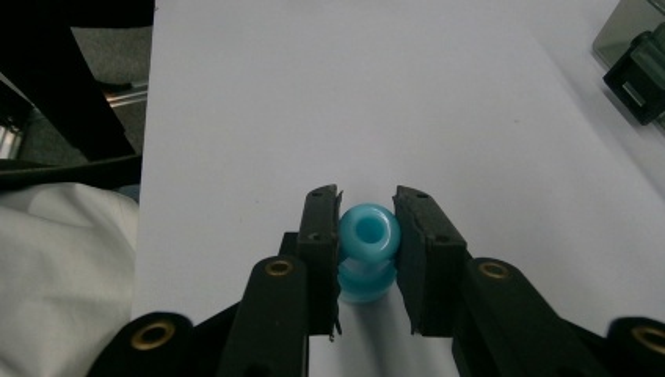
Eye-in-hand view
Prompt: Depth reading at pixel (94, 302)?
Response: approximately 21.1 cm

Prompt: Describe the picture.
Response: A black gripper holds a small, shiny light-blue object with a round opening above a plain white table, with pale fabric at the left and a dark item at the upper right.

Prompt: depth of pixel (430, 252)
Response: approximately 7.0 cm

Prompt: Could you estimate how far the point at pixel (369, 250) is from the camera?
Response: approximately 8.4 cm

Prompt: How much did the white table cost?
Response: Can't tell from the photo.

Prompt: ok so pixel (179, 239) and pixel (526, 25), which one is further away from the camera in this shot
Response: pixel (526, 25)

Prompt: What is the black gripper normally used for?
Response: It is used for grasping and holding objects.

